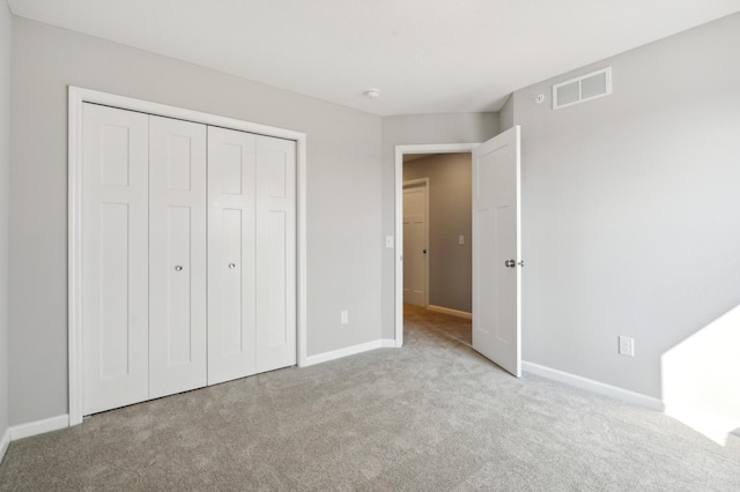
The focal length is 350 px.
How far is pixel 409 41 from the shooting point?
7.41 ft

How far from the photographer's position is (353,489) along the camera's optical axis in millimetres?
1550

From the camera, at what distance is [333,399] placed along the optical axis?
245 cm

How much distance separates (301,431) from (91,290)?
1.57m

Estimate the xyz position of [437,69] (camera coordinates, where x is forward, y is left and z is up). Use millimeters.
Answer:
(2637, -506, 1319)

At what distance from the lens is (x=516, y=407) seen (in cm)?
231

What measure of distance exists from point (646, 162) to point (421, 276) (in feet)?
12.5

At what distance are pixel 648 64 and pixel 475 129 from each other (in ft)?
4.69

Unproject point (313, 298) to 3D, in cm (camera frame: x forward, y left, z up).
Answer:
(319, 51, -48)

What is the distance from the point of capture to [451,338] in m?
3.95

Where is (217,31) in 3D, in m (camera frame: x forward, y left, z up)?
(2.15, 0.93, 1.31)

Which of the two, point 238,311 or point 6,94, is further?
point 238,311

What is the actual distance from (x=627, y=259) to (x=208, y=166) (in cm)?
305

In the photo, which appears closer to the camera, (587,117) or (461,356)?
(587,117)

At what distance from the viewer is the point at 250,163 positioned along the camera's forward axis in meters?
2.83

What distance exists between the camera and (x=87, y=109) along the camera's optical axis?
2.18 m

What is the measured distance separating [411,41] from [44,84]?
218cm

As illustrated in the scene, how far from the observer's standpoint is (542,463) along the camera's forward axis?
1.72 m

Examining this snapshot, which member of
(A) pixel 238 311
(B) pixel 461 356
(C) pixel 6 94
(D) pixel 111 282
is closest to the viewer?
(C) pixel 6 94

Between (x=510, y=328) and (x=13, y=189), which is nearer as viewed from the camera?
(x=13, y=189)

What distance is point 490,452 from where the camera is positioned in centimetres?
182

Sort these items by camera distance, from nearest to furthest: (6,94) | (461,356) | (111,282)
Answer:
(6,94) → (111,282) → (461,356)

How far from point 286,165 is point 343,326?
158 cm
